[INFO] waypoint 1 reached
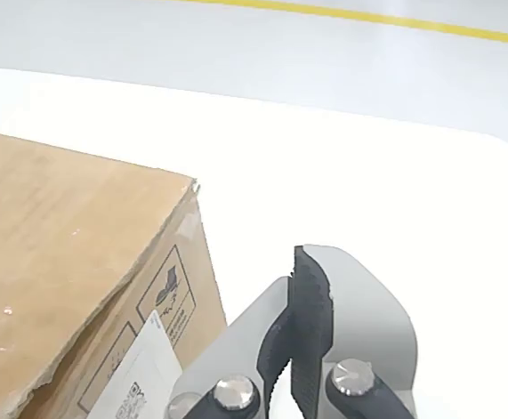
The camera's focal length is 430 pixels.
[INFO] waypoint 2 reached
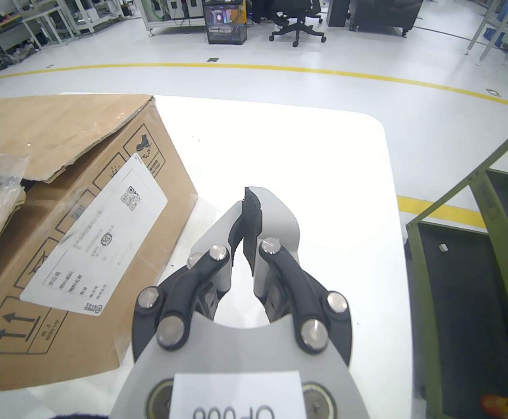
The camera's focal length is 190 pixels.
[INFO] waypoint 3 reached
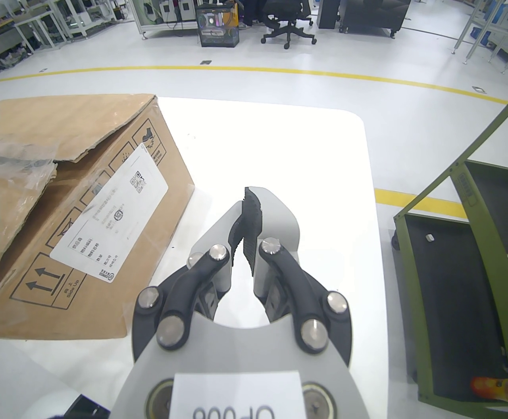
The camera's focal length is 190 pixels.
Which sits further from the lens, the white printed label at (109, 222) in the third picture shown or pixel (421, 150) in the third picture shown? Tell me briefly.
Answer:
Farther: pixel (421, 150) in the third picture shown
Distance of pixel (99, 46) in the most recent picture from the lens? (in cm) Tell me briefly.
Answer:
270.4 cm from the camera.
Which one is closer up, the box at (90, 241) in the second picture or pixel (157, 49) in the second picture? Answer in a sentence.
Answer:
The box at (90, 241) in the second picture is nearer.
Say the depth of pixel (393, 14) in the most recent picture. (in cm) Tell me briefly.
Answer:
210.6 cm or so.
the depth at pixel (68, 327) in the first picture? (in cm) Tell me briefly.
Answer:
Estimated at 14.0 cm.
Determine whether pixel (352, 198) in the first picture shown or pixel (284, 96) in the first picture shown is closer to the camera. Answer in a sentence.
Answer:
The nearer one is pixel (352, 198) in the first picture shown.
